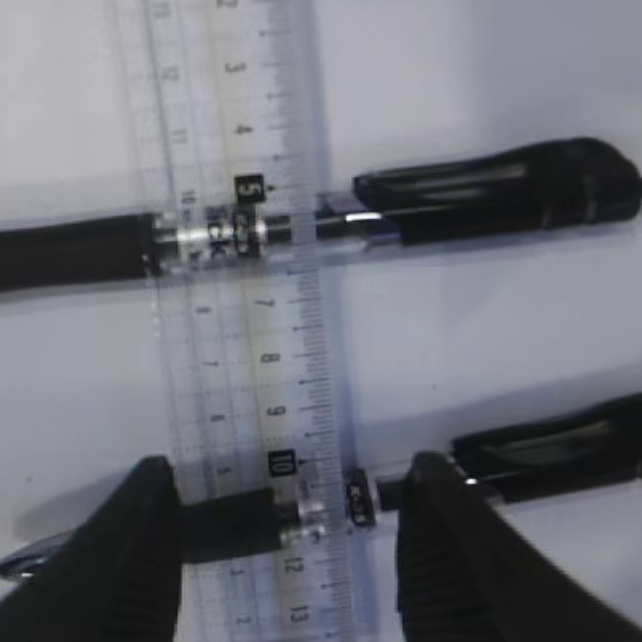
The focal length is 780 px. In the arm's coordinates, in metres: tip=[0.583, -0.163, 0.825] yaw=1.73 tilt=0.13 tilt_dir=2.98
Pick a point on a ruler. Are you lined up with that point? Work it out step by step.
Ruler: at (241, 326)
Where the gripper would land: (278, 414)
Offset right in the image ~ -0.007 m
Offset up in the image ~ 0.015 m
Image right, in the arm's axes = (cos(yaw), sin(yaw)) = (cos(1.73), sin(1.73)) = (-0.159, 0.987)
Image up, in the arm's axes = (-sin(yaw), cos(yaw)) = (-0.987, -0.159)
Move = offset right * image right + offset up * image up = -0.007 * (-0.159, 0.987) + 0.015 * (-0.987, -0.159) = (-0.014, -0.009) m
Goal = tip + move = (0.583, -0.163) + (-0.014, -0.009) = (0.569, -0.172) m
Length of the move = sqrt((-0.014)**2 + (-0.009)**2) = 0.017 m
Lined up (within 0.02 m)? 0.017 < 0.02, so yes
